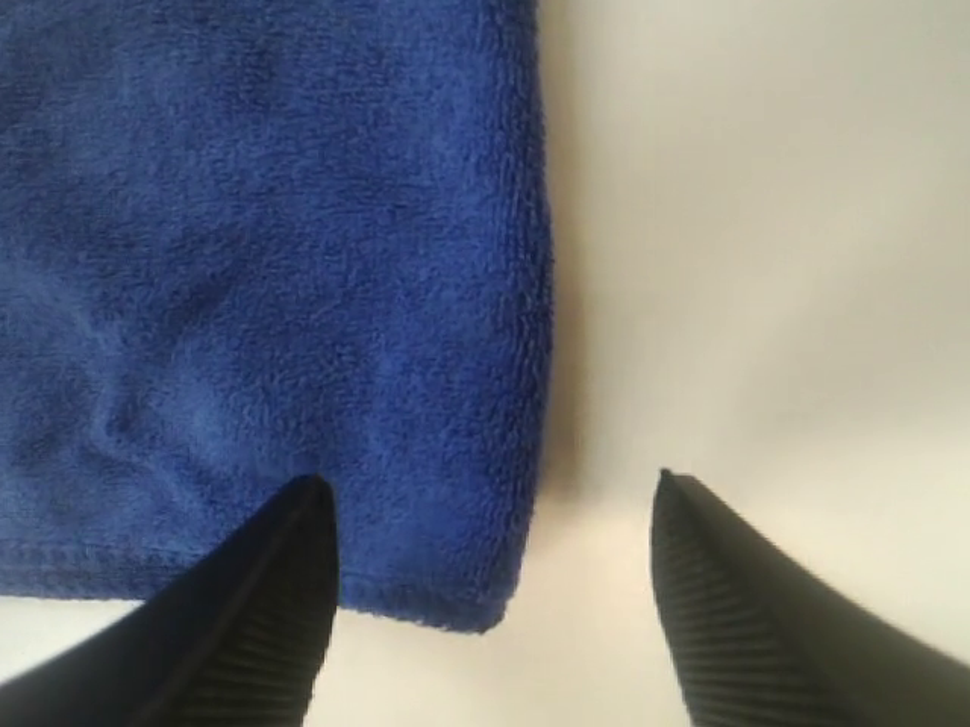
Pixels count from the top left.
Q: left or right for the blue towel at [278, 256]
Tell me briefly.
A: Left, I think.
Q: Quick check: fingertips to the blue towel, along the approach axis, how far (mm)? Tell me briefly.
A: I'd say 33 millimeters.
